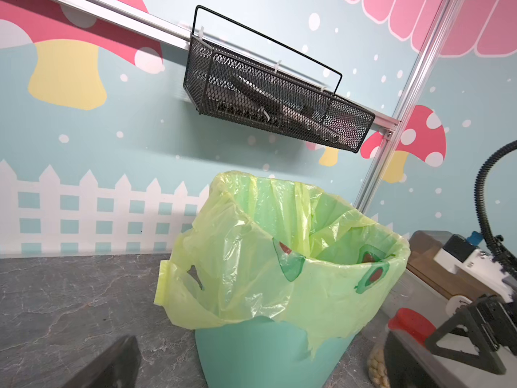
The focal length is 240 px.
Question: Tell me if the red lid near x=407, y=321 is further right than the fingers.
(1) Yes
(2) No
Answer: 1

Question: If we only count the gripper's forward direction, how far is the red lid near x=407, y=321 from the fingertips?
(1) 8.6 inches
(2) 48.3 inches
(3) 15.3 inches
(4) 27.2 inches
Answer: 1

Question: How far away along the pointing direction is the green bag near x=291, y=258 from the gripper fingertips?
(1) 2.1 inches
(2) 3.9 inches
Answer: 2

Question: From the wrist camera, does the green bag near x=291, y=258 show up left or right of the gripper?
(1) left
(2) right
Answer: 2

